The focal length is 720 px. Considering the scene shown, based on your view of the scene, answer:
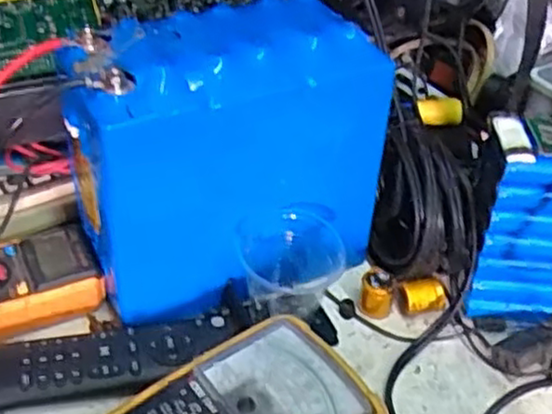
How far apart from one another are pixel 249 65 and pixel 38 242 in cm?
20.0

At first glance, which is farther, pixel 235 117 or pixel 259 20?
pixel 259 20

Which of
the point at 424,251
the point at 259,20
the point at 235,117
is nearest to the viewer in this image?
the point at 235,117

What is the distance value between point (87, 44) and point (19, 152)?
0.425ft

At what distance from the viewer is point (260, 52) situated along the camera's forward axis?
402 millimetres

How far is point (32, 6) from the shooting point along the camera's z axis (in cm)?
54.1

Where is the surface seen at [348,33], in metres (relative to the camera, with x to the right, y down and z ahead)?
(0.043, -0.104, 0.428)

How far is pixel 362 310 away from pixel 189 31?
215mm

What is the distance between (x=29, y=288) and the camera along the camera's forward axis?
452 millimetres

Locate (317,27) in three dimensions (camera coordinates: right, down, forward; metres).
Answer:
(0.025, -0.108, 0.429)

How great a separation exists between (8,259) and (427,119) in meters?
0.32

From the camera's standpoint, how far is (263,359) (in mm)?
404

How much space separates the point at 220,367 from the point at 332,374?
0.200 ft

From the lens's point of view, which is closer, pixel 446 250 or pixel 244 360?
pixel 244 360

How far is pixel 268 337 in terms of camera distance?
41.6 cm

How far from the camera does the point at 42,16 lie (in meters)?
0.54

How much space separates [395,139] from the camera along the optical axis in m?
0.48

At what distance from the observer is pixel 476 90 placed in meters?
0.58

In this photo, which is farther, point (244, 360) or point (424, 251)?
point (424, 251)

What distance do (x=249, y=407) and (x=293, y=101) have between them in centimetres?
16.6

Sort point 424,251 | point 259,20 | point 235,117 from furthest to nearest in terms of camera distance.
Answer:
1. point 424,251
2. point 259,20
3. point 235,117

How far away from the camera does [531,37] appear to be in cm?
43.2

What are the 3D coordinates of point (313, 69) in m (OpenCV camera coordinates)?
(0.021, -0.079, 0.406)
